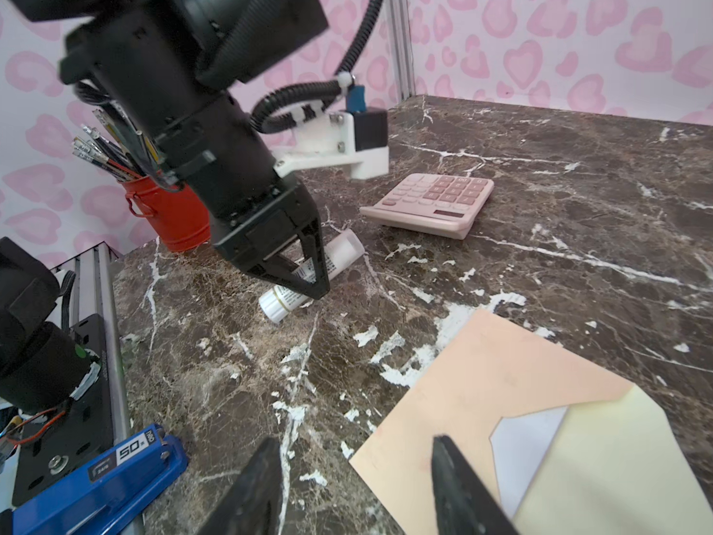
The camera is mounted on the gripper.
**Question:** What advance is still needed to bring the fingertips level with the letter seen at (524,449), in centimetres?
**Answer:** About 6.5cm.

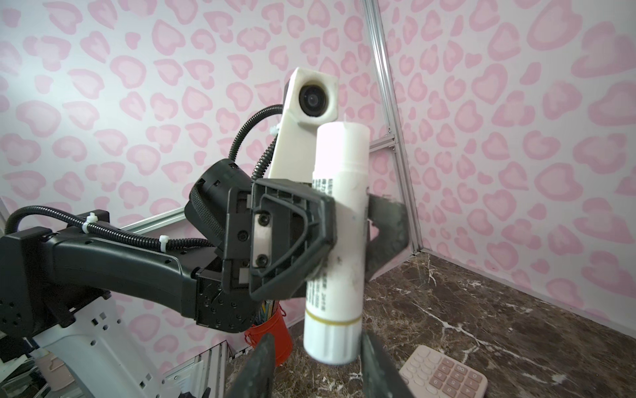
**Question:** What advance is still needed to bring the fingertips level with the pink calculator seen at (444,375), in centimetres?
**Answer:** About 15.4cm.

